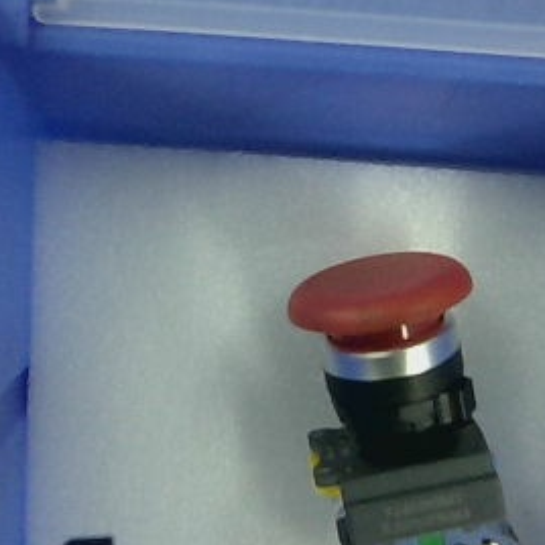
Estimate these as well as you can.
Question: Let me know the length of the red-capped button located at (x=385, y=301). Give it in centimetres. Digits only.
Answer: 3.8

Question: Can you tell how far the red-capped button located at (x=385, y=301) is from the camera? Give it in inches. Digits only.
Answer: 7.4

